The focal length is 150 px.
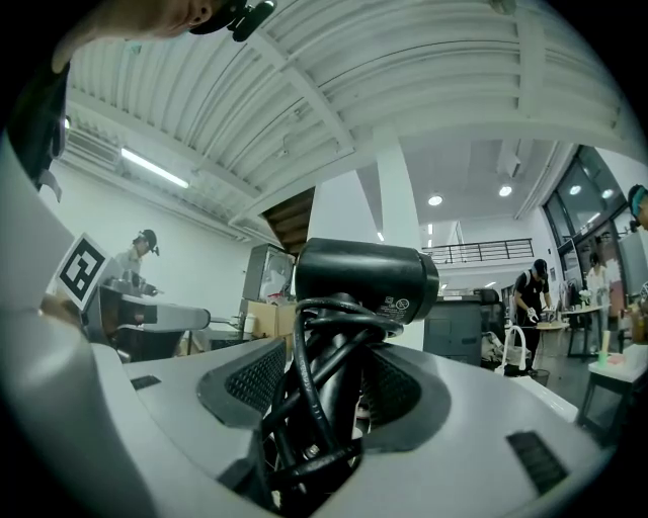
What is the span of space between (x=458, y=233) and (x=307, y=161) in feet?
21.280

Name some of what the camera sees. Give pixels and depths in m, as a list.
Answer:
- hair dryer [363,284]: 0.115 m

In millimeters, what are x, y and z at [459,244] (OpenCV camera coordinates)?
(5201, -706, 4787)

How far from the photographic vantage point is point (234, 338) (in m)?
1.019

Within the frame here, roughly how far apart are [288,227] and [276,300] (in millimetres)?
1510

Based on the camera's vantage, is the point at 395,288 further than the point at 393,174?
No

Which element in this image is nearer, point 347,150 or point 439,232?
point 347,150

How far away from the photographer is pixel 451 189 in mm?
3961

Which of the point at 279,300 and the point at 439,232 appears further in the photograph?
the point at 439,232

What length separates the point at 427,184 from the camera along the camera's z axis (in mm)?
4081

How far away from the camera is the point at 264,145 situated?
1.486 m

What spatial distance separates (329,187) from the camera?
6.314ft

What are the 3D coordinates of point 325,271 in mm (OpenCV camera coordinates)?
(0, 7, 117)

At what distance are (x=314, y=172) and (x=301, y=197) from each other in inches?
26.24

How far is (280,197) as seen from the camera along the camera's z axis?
2084 mm

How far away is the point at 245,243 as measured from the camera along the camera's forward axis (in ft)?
11.922

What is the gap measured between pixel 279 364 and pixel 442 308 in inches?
46.29

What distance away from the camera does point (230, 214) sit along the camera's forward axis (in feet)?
9.376
